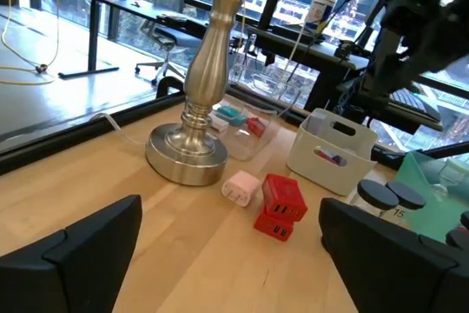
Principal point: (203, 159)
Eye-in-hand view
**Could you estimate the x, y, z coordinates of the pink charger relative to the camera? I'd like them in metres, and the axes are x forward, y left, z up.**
0.393, -0.052, -0.039

